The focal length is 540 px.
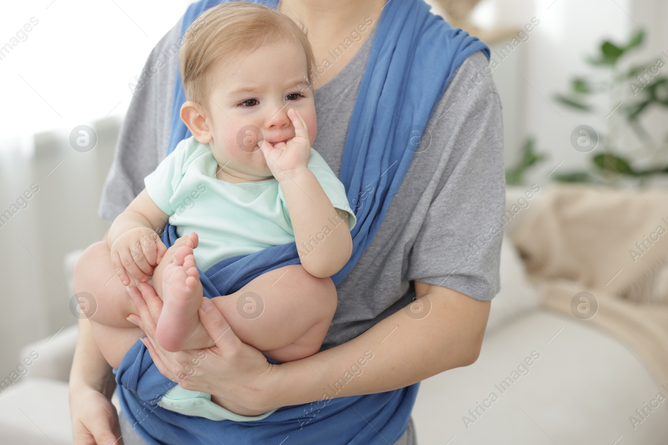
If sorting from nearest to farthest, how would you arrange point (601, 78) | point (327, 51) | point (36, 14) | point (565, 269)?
point (327, 51)
point (36, 14)
point (565, 269)
point (601, 78)

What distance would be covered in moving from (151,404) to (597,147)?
3.36 m

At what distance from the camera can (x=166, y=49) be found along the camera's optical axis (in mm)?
985

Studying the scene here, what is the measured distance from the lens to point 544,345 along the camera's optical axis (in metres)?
2.11

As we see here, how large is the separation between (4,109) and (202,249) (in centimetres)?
173

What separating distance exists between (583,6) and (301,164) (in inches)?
135

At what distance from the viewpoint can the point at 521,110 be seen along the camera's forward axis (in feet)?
12.6

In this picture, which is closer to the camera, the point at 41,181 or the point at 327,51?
the point at 327,51

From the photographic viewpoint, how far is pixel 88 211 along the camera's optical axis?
8.05 feet

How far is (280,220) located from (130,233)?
0.21 m

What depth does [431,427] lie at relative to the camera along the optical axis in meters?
1.67

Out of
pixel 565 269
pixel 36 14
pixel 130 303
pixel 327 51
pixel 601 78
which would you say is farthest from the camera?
pixel 601 78

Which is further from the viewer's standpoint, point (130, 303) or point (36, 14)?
point (36, 14)

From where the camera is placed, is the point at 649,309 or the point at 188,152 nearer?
the point at 188,152

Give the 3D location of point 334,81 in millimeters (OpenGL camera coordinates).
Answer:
(0, 235, -895)

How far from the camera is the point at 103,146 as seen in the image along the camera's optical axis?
2490mm

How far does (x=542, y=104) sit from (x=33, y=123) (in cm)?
312

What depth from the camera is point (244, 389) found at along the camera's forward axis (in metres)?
0.73

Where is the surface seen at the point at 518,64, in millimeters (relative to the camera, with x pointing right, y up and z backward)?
(1301, 1111, -3785)

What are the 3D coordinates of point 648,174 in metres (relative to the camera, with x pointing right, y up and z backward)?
(1.70, 0.26, -2.91)

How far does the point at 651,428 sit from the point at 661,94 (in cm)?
196

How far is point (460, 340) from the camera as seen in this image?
2.69ft

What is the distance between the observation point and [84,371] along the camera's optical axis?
97 cm
